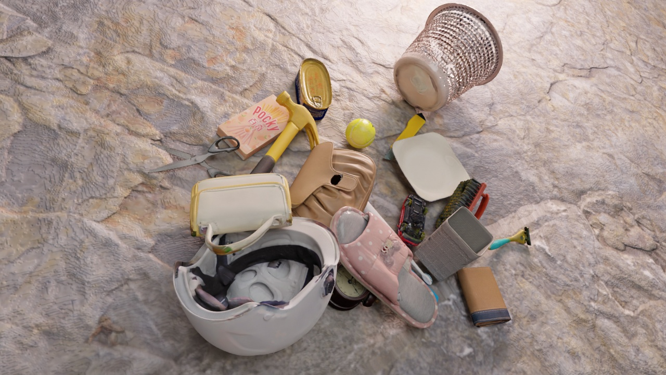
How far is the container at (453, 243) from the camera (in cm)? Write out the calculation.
Edges: (426, 269), (480, 222)
Actual size ≈ 14.0 cm
Size in pixels = √((480 - 426)² + (269 - 222)²) = 72 px
Focal length ≈ 480 px
Depth = focal length · actual size / size in pixels = 480 · 14.0 / 72 = 93.3 cm
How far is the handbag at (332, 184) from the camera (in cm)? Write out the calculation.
Edges: (350, 149), (324, 225)
Actual size ≈ 15.2 cm
Size in pixels = √((350 - 324)² + (225 - 149)²) = 80 px
Depth = focal length · actual size / size in pixels = 480 · 15.2 / 80 = 91.2 cm
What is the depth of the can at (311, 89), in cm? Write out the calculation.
Edges: (311, 58), (316, 121)
Actual size ≈ 14.2 cm
Size in pixels = √((316 - 311)² + (121 - 58)²) = 63 px
Depth = focal length · actual size / size in pixels = 480 · 14.2 / 63 = 108.2 cm
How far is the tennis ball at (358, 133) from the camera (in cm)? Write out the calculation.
Edges: (360, 118), (360, 149)
Actual size ≈ 6.8 cm
Size in pixels = 149 - 118 = 31 px
Depth = focal length · actual size / size in pixels = 480 · 6.8 / 31 = 105.3 cm
